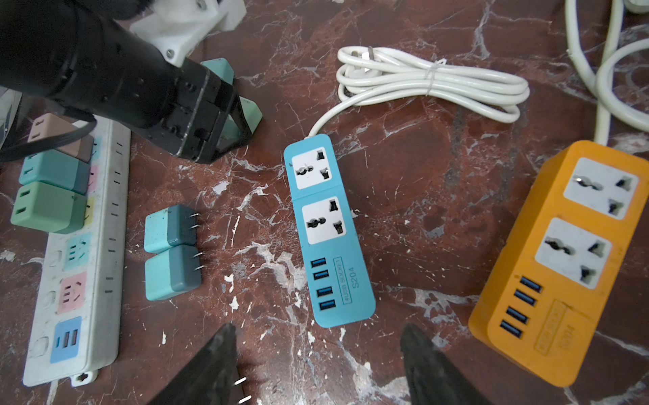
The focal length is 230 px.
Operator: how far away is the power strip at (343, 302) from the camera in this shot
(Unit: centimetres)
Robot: ~17.8 cm
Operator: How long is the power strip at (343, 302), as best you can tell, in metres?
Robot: ~0.158 m
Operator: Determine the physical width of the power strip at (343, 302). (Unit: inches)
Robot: ~1.9 in
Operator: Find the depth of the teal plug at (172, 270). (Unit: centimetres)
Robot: ~22.5 cm
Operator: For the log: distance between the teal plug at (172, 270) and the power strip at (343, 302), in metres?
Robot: ~0.170 m
